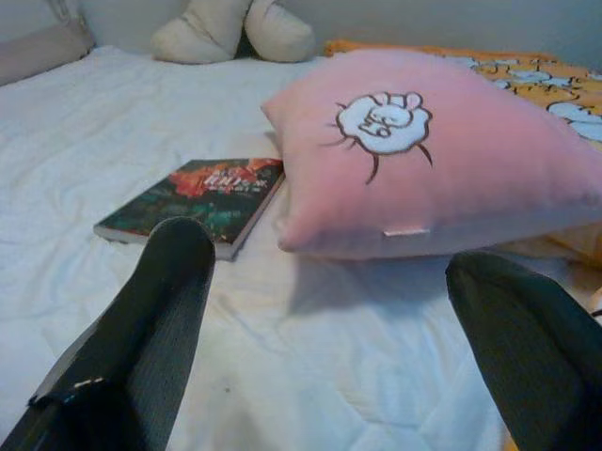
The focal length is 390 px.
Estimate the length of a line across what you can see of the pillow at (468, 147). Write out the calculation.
True size ≈ 23.4 cm
Opposite edges: (283, 159), (583, 140)
Size in the image = √((583 − 283)² + (159 − 140)²) = 301 px
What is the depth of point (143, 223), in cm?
37.2
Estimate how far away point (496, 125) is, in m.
0.278
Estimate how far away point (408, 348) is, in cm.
27.6
